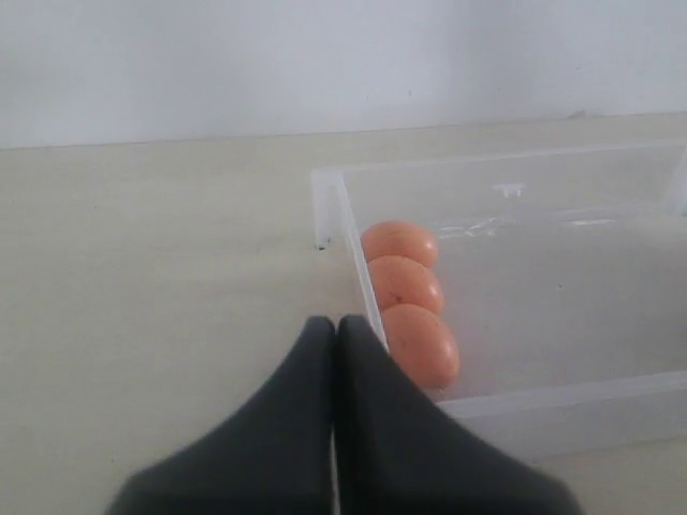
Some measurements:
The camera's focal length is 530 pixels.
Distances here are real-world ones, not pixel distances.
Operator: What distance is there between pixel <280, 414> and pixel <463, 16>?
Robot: 506 millimetres.
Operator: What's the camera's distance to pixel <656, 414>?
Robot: 250 millimetres.
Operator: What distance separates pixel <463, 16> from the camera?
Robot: 507 millimetres.
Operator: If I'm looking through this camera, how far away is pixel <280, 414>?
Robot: 75 millimetres.
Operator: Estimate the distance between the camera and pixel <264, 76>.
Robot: 522 millimetres.
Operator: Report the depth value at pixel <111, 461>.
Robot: 259 millimetres.
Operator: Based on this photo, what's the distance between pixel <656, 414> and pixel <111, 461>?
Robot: 261 millimetres.
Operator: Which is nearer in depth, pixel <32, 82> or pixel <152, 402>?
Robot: Pixel <152, 402>.
